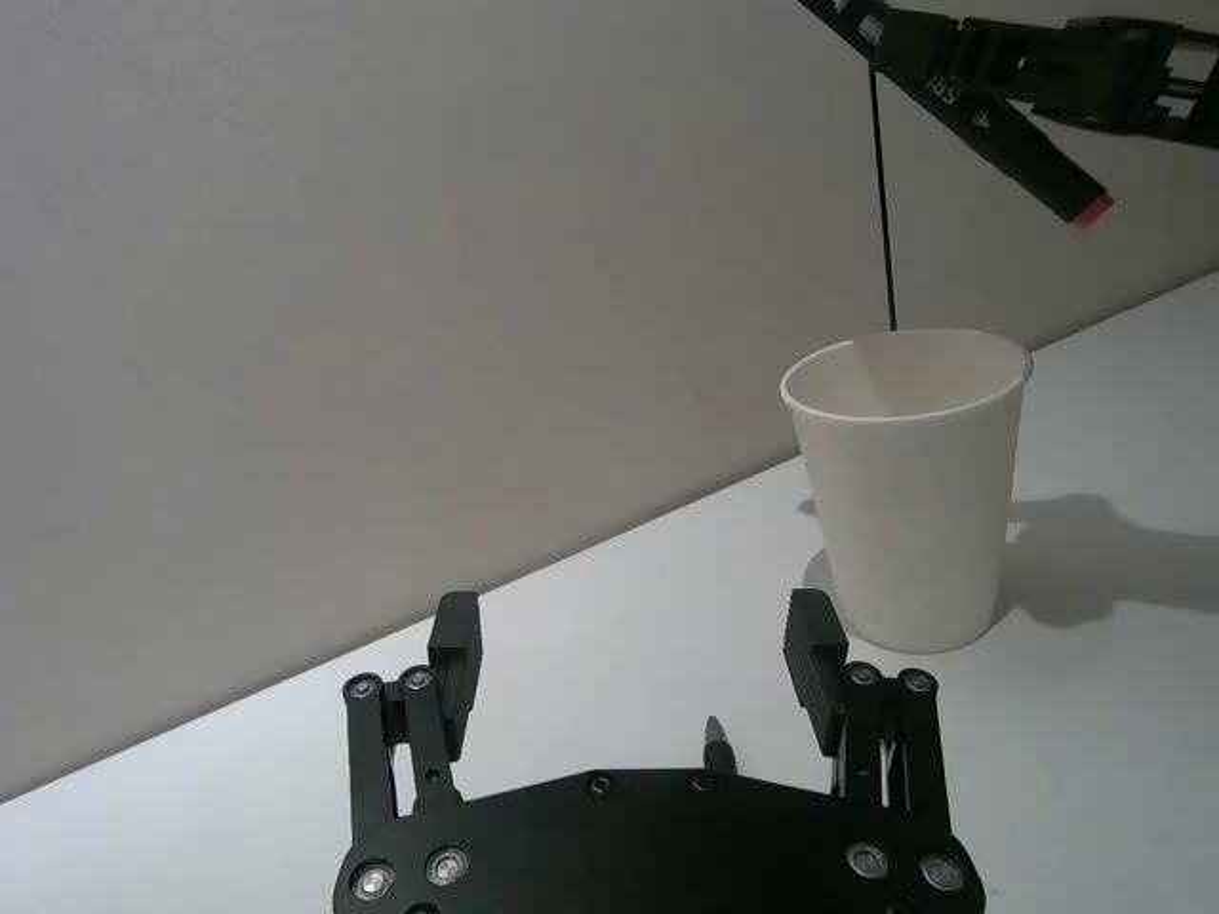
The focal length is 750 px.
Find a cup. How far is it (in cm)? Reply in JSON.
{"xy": [928, 572], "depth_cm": 28.0}
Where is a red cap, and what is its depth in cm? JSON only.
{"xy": [1098, 208], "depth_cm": 23.1}
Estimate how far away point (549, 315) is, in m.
0.39
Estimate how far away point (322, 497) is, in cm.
37.9
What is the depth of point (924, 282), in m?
0.48
